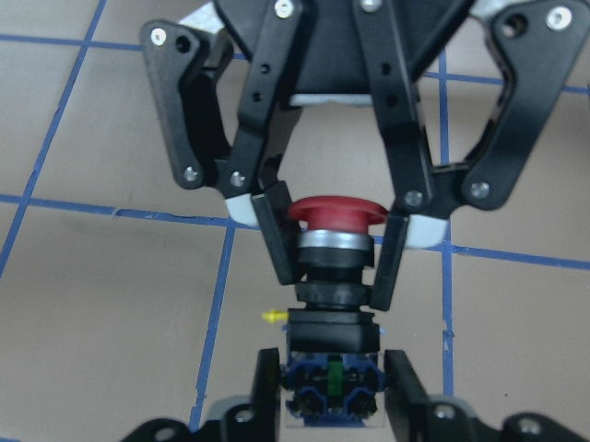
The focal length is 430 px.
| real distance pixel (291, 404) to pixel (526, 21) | 0.13 m |
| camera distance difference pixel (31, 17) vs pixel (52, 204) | 0.10 m |
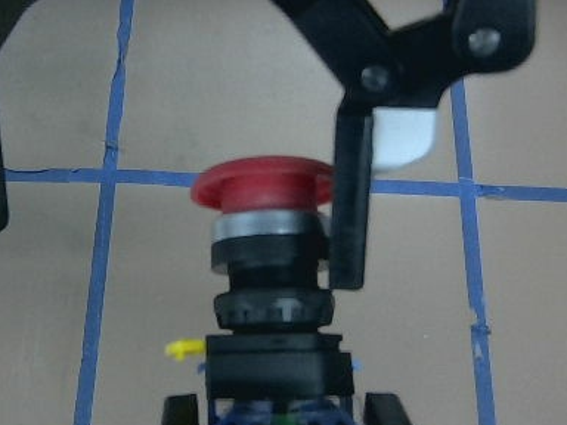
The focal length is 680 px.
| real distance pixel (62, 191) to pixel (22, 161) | 0.04 m |
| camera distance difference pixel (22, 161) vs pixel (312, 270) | 0.30 m |
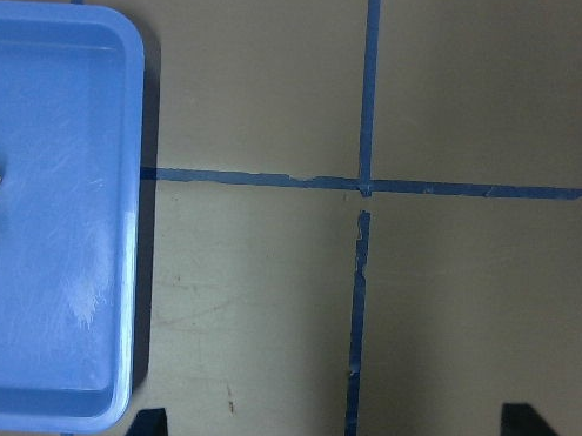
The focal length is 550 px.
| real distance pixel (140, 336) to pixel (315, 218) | 0.18 m |
